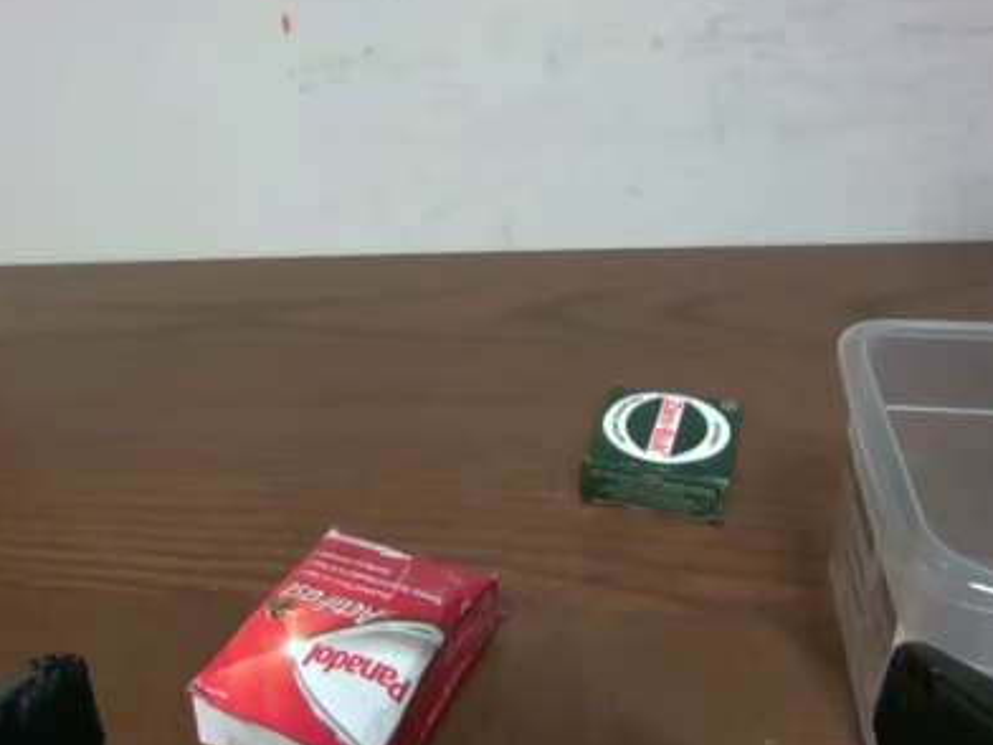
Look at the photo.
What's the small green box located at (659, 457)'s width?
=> 0.060 m.
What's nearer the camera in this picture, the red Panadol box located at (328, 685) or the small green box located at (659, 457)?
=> The red Panadol box.
